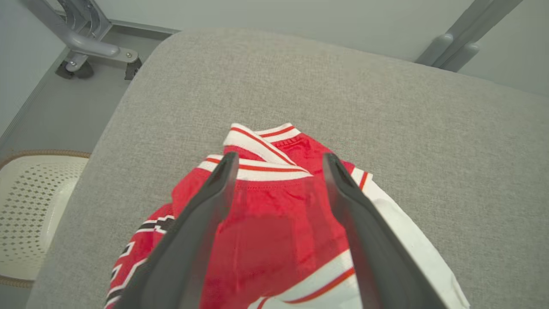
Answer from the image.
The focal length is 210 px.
The depth of the caster at pixel 85,70 is 0.622 meters.
The camera sees the striped collar at pixel 261,141 at a depth of 0.179 meters.
In camera coordinates, the surface at 306,157 has a depth of 0.191 meters.
The distance separating the surface at 191,86 and the caster at pixel 85,70 is roughly 0.637 meters.
